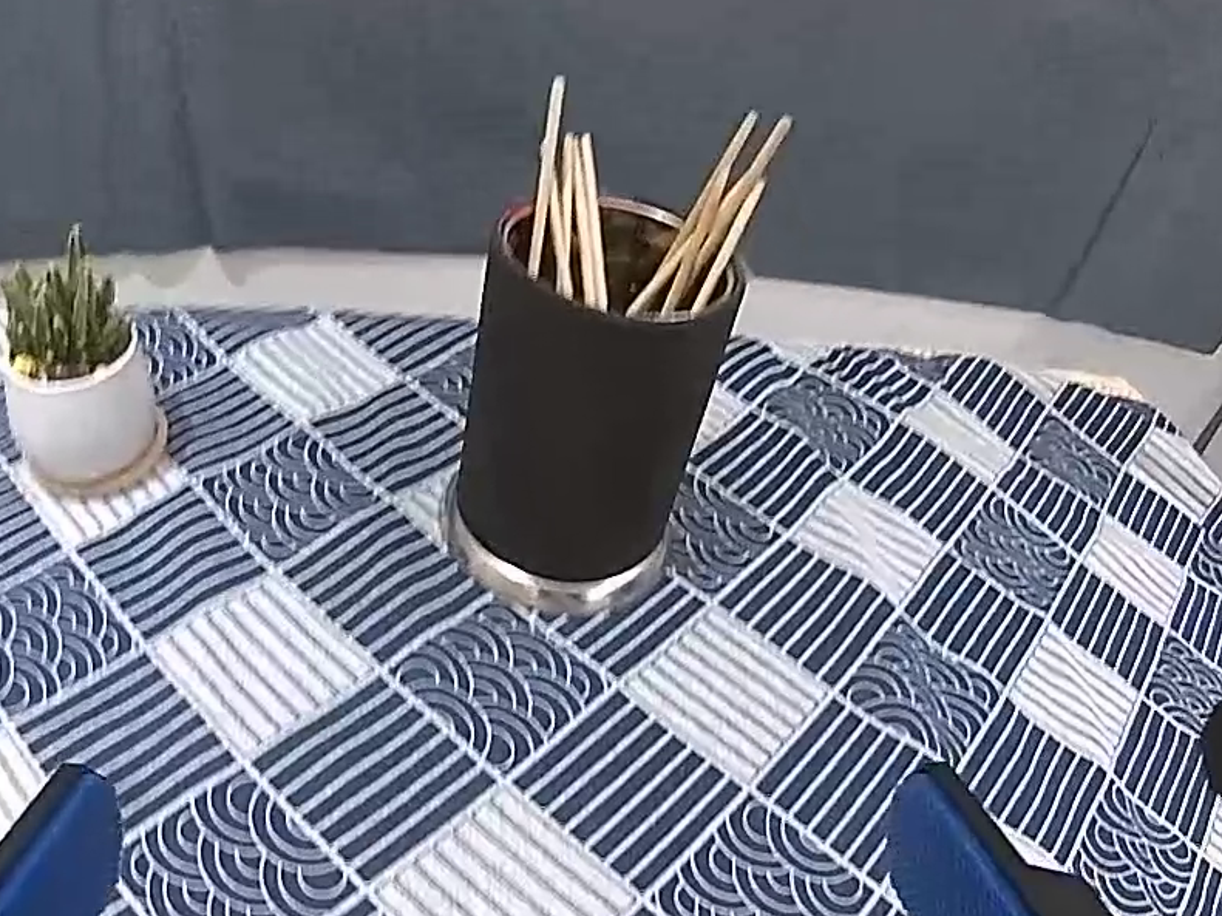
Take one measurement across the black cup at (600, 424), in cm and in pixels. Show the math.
Actual size ≈ 9.7 cm
Edge pixels: (472, 390), (690, 448)
Size in the image = sqrt((690 - 472)^2 + (448 - 390)^2) = 226 px
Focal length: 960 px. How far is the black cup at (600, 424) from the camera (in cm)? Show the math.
Distance = focal length * actual size / size in the image = 960 * 9.7 / 226 = 41.2 cm
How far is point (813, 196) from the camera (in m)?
0.630
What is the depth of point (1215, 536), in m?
0.561
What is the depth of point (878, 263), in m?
0.674
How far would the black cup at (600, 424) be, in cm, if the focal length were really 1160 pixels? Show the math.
Distance = focal length * actual size / size in the image = 1160 * 9.7 / 226 = 49.8 cm
